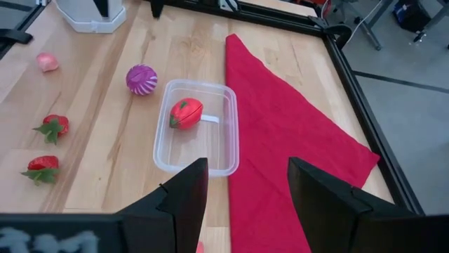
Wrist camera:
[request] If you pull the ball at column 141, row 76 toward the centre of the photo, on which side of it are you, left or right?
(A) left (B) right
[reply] B
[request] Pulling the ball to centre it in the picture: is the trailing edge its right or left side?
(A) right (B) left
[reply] B
